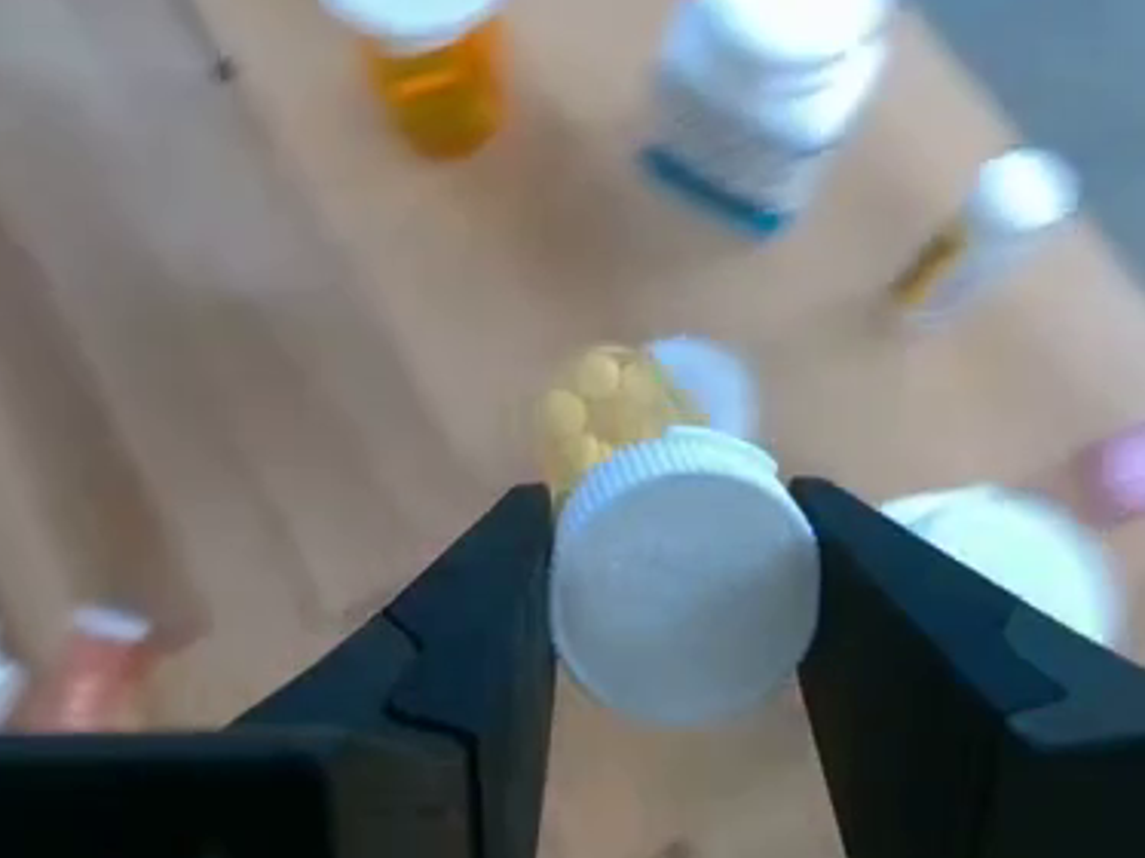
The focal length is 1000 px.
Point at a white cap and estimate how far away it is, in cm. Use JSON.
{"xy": [690, 556], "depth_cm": 8.9}
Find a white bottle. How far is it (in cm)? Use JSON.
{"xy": [769, 62], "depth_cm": 22.5}
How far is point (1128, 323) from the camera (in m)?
0.289
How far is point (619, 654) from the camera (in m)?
0.090
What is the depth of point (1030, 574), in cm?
18.2
